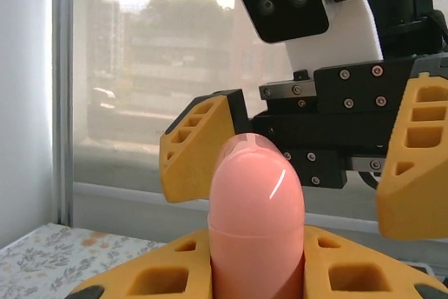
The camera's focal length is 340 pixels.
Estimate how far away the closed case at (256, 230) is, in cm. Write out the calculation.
True size ~ 2.0 cm
Opposite edges: (208, 230), (303, 230)
Size in the image = 303 - 208 = 95 px
Depth = focal length * true size / size in the image = 340 * 2.0 / 95 = 7.2 cm
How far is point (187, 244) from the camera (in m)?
0.083
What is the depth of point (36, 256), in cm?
64.2
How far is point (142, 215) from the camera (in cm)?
84.6
